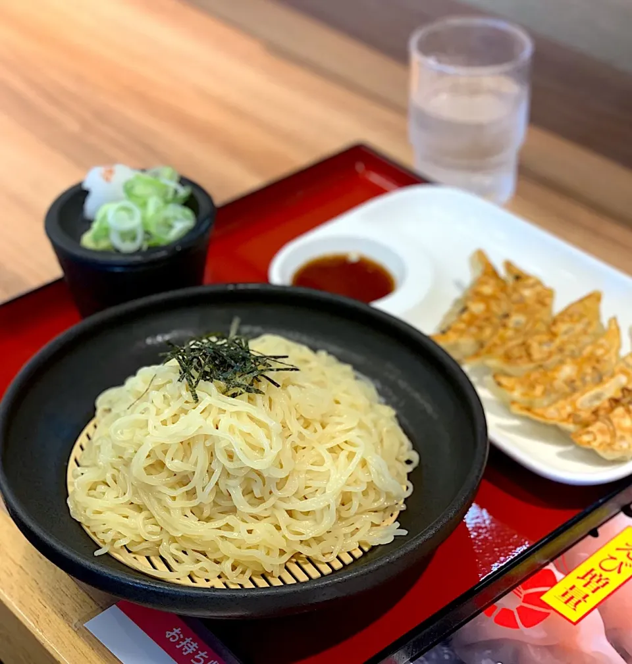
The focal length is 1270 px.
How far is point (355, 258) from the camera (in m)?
0.76
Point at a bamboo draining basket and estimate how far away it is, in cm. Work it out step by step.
Pixel: (158, 563)
Opposite edges: (68, 494), (350, 563)
Size in pixels = √((350 − 68)² + (563 − 494)²) = 290 px
Actual size ≈ 12.6 cm
Depth = focal length × actual size / size in pixels = 1270 × 12.6 / 290 = 55.2 cm
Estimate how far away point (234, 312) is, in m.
0.66
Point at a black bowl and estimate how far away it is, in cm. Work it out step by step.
Pixel: (126, 268)
Opposite edges: (58, 257), (207, 251)
Size in pixels = √((207 − 58)² + (257 − 251)²) = 149 px
Actual size ≈ 7.9 cm
Depth = focal length × actual size / size in pixels = 1270 × 7.9 / 149 = 67.3 cm
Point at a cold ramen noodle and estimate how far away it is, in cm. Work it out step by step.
Pixel: (240, 462)
Opposite edges: (73, 476), (413, 449)
Size in pixels = √((413 − 73)² + (476 − 449)²) = 341 px
Actual size ≈ 15.2 cm
Depth = focal length × actual size / size in pixels = 1270 × 15.2 / 341 = 56.6 cm
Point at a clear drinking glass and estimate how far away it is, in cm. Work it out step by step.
Pixel: (470, 102)
Opposite edges: (467, 16), (473, 192)
Size in pixels = √((473 − 467)² + (192 − 16)²) = 176 px
Actual size ≈ 11.5 cm
Depth = focal length × actual size / size in pixels = 1270 × 11.5 / 176 = 83.0 cm
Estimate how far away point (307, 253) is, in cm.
75.0
